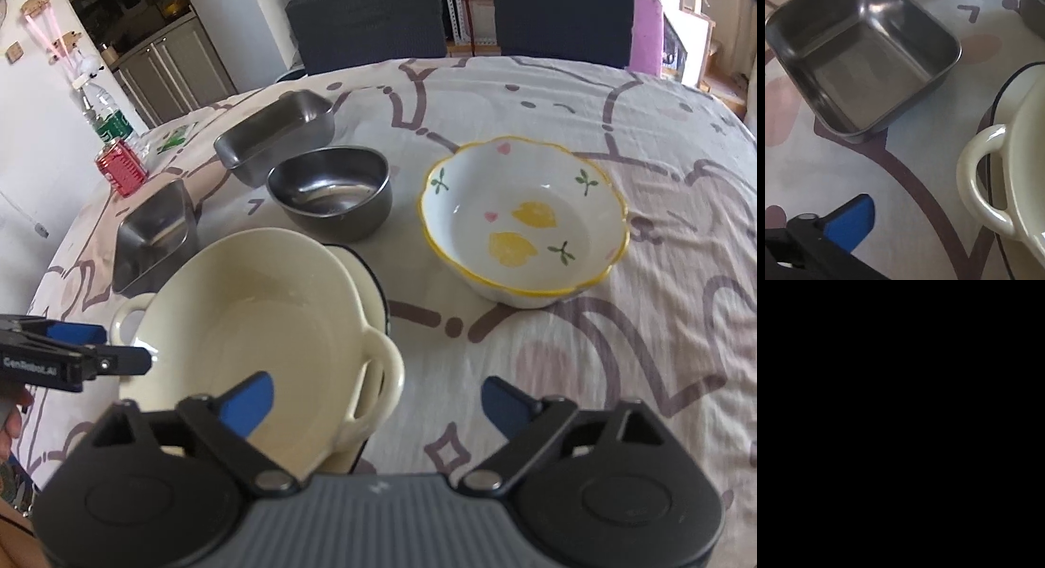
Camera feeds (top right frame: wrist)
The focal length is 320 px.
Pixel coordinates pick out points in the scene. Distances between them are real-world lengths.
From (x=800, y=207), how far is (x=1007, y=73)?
198 millimetres

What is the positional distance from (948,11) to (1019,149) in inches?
6.86

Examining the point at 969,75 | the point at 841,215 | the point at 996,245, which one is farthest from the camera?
the point at 969,75

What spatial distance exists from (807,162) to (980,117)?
13.8cm

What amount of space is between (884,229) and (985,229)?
70 millimetres

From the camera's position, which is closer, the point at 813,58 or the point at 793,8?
the point at 793,8

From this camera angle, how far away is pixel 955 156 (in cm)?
23.2

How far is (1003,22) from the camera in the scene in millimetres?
279

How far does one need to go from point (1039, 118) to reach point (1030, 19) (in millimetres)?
132

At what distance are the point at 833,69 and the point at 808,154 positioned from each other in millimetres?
76

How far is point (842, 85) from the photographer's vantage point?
258mm

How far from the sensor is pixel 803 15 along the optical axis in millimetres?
254

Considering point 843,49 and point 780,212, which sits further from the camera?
point 843,49

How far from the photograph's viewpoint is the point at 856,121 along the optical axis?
0.246 meters

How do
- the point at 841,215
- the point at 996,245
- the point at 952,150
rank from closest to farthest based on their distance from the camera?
the point at 841,215 → the point at 996,245 → the point at 952,150

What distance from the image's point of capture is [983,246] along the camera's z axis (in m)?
0.206

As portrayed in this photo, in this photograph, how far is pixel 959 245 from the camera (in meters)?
0.208

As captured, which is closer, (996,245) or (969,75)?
(996,245)

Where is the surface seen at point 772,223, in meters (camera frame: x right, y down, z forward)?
(-0.101, 0.062, 0.219)

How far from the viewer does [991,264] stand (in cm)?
20.1

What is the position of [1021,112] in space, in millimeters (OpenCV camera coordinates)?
(65, -15, 171)

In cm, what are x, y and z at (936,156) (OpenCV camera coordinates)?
(2.3, 1.2, 23.2)

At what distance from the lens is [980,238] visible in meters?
0.209
